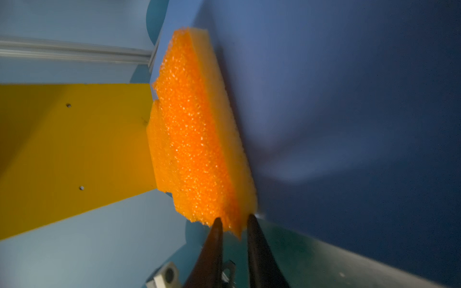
Given the gripper's current pointing direction, how far ahead of the fingertips is the end orange sponge near (x=194, y=139)?
Options: 7 mm | 30 mm | 14 mm
30 mm
Relative to where the hand is now, is the end orange sponge near (x=194, y=139) left or right?
Options: left | right
left
In the picture from the camera on the wrist, what's the up/down difference between the end orange sponge near (x=194, y=139) and the gripper's direction line?
Options: 36 mm up | 36 mm down
36 mm up
